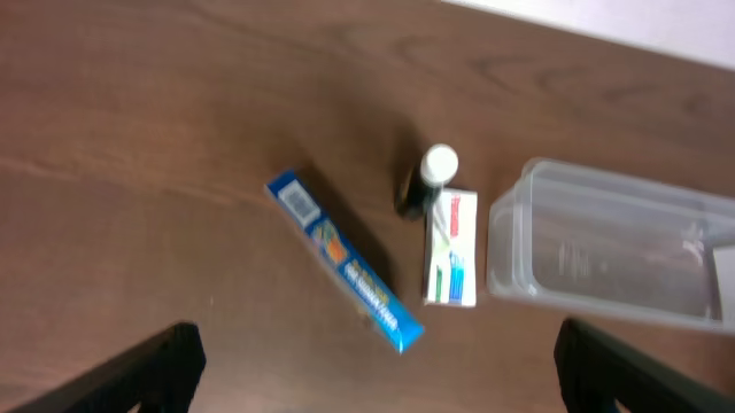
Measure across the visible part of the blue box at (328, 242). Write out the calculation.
Actual size ≈ 16.9 cm
Opposite edges: (275, 179), (412, 343)
Size in pixels = sqrt((412 - 275)^2 + (343 - 179)^2) = 214 px
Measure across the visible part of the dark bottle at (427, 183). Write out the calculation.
Actual size ≈ 3.4 cm
Opposite edges: (411, 171), (439, 192)
Size in pixels = sqrt((439 - 411)^2 + (192 - 171)^2) = 35 px
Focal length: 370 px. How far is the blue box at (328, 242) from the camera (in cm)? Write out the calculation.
Depth = focal length * actual size / size in pixels = 370 * 16.9 / 214 = 29.2 cm
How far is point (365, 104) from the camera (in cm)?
45.7
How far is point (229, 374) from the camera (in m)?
0.347
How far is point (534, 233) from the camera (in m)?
0.437
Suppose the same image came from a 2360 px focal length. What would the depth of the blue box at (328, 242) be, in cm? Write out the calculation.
Depth = focal length * actual size / size in pixels = 2360 * 16.9 / 214 = 186.4 cm
